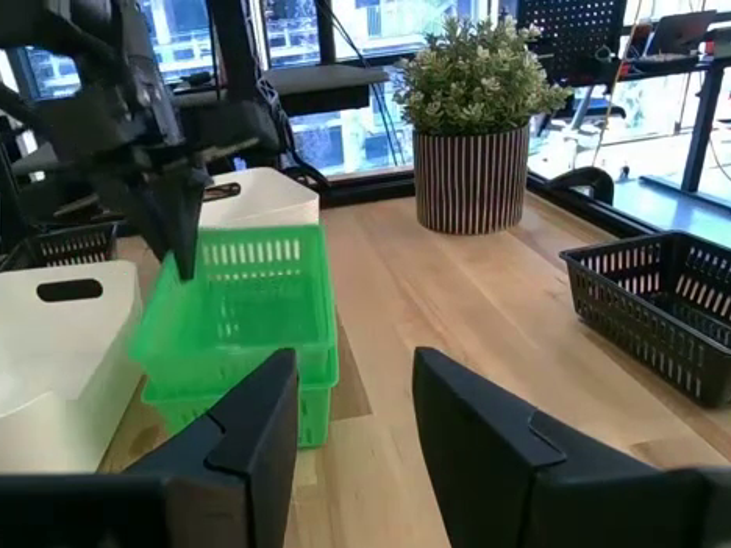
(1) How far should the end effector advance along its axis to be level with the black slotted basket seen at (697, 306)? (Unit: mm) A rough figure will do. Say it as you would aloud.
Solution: Two hundred eighty-three millimetres.
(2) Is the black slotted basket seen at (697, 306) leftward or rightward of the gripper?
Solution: Right.
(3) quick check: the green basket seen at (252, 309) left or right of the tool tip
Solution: Left.
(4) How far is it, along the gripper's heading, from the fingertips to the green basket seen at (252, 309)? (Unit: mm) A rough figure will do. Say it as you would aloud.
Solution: Two hundred eighty-nine millimetres.
